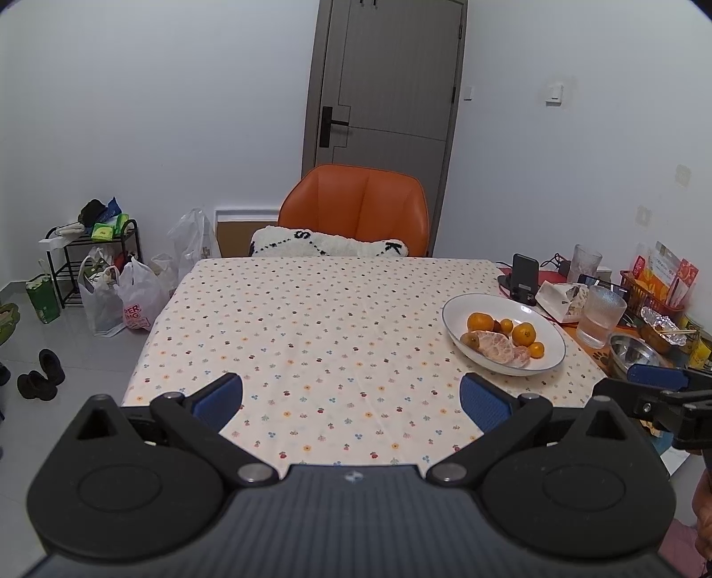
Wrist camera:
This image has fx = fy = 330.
Q1. Which is closer to where the photo was taken from, the spot at pixel (458, 285) or the spot at pixel (109, 89)?
A1. The spot at pixel (458, 285).

Q2. distance from camera to the spot at pixel (576, 177)? Roughly is fine.
A2. Approximately 96 cm.

Q3. What's the camera depth reading for the spot at pixel (329, 250)? Roughly is fine.
A3. Approximately 96 cm.

Q4. Which is farther away in this picture, the spot at pixel (376, 300) or the spot at pixel (282, 81)?
A4. The spot at pixel (282, 81).

Q5. the spot at pixel (461, 65) further than 80 cm from cam
(yes/no)
A5. Yes.

Q6. How far apart, point to point, are the spot at pixel (376, 300) and the spot at pixel (458, 285)? Roughly is fine.
A6. Approximately 20 cm.

